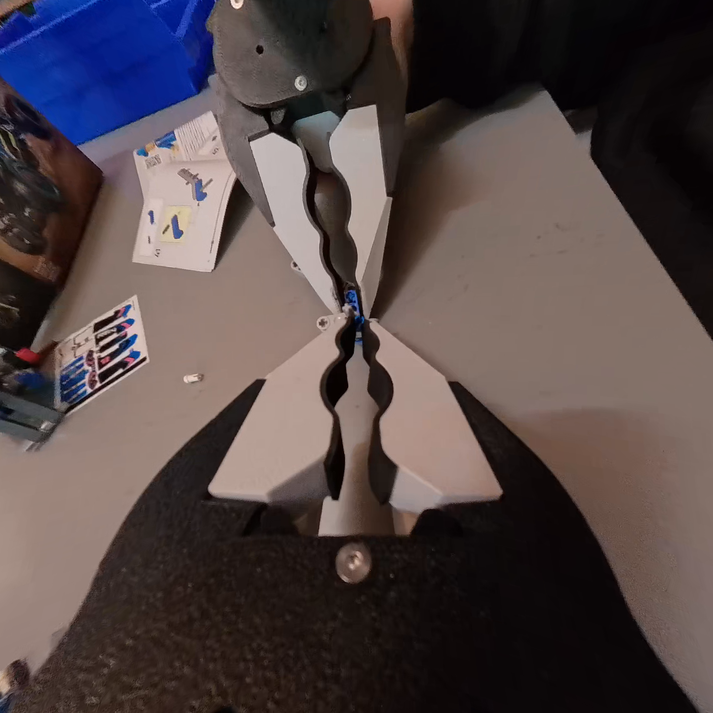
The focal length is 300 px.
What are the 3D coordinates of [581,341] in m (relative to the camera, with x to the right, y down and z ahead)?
(0.111, -0.007, 0.147)

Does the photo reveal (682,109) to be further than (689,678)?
Yes

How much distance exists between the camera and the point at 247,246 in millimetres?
247

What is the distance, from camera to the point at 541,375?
5.74 inches

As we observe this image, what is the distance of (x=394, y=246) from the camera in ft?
0.671

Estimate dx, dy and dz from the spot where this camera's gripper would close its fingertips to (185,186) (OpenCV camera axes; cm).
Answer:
(-15.3, -13.8, 11.4)

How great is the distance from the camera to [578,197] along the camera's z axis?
181 mm

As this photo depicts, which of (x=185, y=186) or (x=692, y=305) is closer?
(x=692, y=305)

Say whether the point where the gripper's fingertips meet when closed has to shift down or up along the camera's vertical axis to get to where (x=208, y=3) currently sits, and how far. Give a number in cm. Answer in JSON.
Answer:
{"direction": "up", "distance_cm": 50.1}

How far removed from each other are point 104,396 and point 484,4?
14.27 inches

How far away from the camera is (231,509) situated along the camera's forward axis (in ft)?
0.201

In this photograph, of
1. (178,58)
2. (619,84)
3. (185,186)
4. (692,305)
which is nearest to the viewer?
(692,305)

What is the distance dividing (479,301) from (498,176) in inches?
3.97

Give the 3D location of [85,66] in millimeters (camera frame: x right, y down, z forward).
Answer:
(-329, -353, 364)

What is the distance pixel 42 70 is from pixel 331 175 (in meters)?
0.458

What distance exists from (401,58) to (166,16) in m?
0.552

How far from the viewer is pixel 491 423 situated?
0.082m

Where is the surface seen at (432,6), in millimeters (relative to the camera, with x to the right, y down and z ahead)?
(46, -214, 183)

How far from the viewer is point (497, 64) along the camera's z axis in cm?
20.6

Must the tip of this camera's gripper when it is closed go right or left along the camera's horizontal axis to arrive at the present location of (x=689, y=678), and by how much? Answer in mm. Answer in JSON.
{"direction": "right", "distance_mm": 107}

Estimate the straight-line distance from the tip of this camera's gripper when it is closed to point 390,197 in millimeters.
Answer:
68

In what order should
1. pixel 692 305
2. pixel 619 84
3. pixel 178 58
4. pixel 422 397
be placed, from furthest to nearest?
pixel 178 58
pixel 619 84
pixel 692 305
pixel 422 397

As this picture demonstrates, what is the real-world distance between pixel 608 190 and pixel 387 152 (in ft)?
0.451

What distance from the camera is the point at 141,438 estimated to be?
0.197m

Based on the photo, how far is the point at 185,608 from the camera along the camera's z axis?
0.045 meters

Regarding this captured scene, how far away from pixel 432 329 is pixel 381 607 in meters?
0.143
